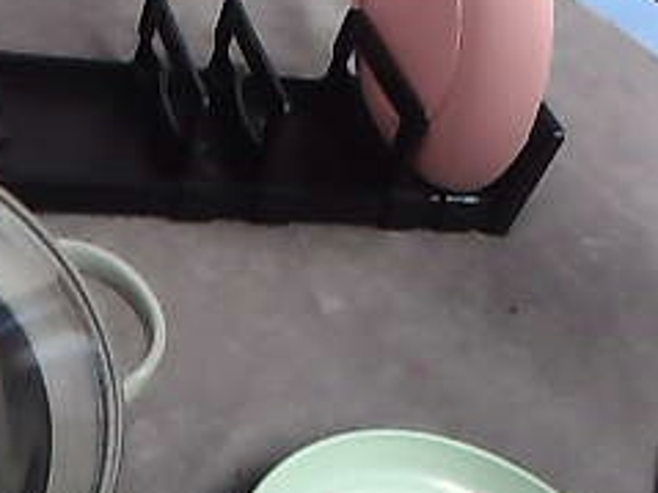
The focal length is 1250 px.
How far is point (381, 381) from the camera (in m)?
0.621
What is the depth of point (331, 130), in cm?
75.8
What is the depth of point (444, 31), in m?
0.648
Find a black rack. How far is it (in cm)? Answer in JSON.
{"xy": [158, 133], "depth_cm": 69.5}
